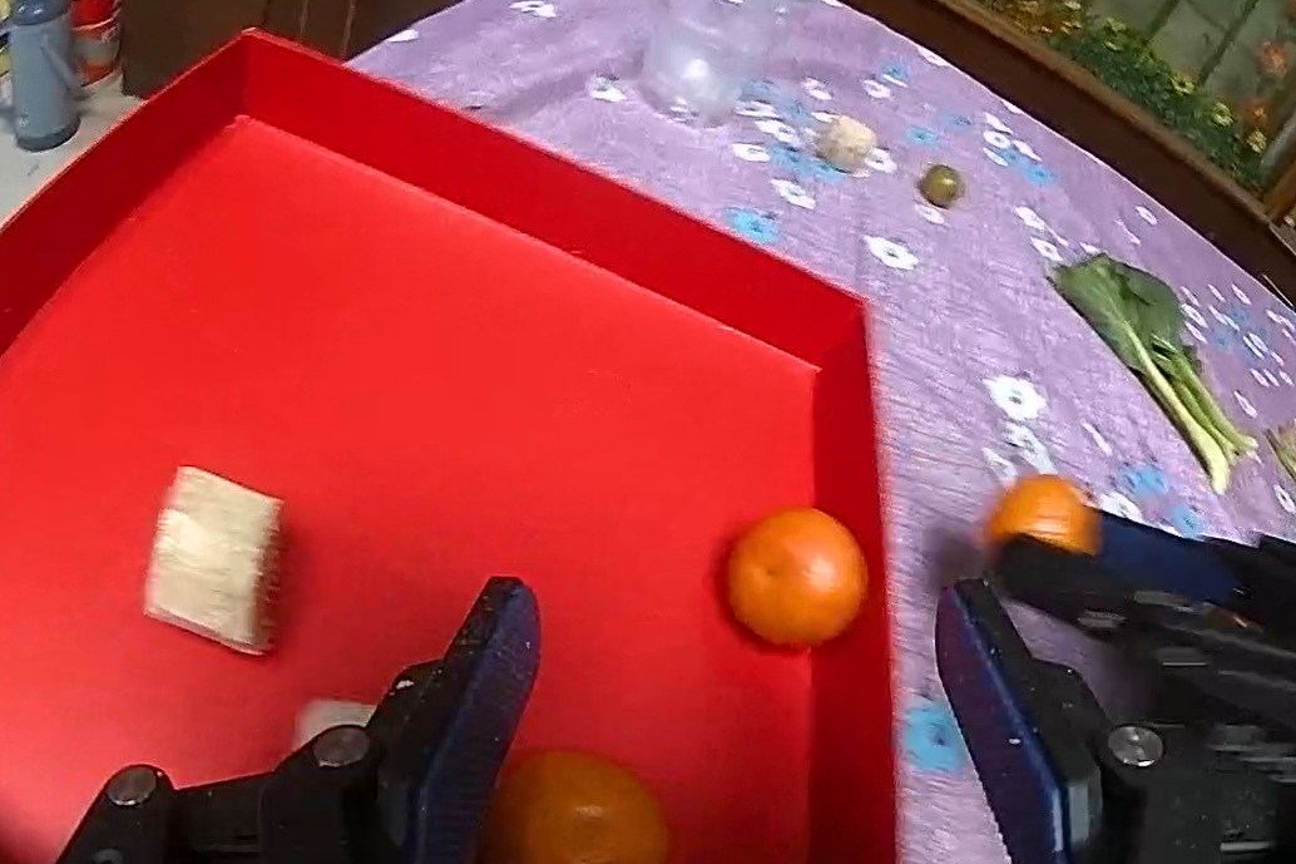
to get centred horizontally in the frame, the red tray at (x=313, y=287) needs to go right.
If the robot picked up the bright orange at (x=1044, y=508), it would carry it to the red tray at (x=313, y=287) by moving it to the left in the frame.
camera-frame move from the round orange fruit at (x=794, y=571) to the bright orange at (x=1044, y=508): 72 millimetres right, 9 millimetres up and 24 millimetres forward
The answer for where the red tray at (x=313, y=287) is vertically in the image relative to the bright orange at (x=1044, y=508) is up.
